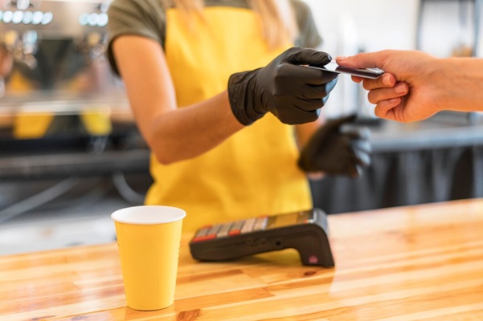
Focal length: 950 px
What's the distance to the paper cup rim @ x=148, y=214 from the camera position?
117.0cm
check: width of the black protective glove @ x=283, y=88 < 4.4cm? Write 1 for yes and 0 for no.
0
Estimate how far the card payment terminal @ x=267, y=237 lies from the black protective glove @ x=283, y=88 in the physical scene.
21.6cm
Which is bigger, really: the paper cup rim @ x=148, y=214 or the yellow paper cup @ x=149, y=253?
The yellow paper cup
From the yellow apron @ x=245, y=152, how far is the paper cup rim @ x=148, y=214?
51.8cm
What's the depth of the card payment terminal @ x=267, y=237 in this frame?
127.8cm
